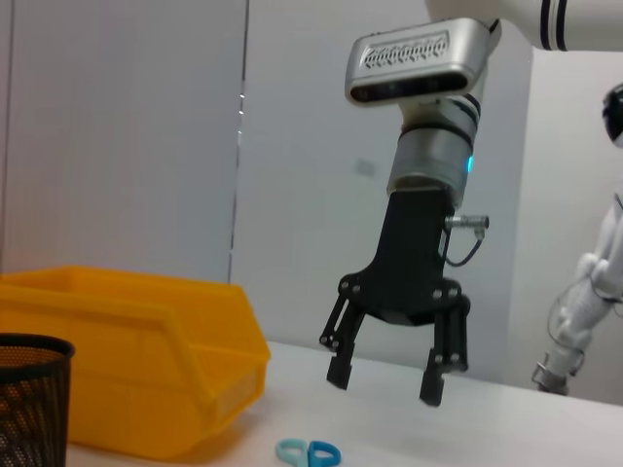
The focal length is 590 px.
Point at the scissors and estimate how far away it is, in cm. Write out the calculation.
Pixel: (323, 447)
Edge pixels: (275, 452), (340, 452)
Apparent size = 340 - 275 = 65 px
Actual size ≈ 5.3 cm
Distance = focal length · actual size / apparent size = 590 · 5.3 / 65 = 48.1 cm
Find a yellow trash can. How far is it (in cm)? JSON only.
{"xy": [171, 359], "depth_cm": 44.0}
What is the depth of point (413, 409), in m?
0.638
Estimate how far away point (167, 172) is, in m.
0.751
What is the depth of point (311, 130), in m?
0.865
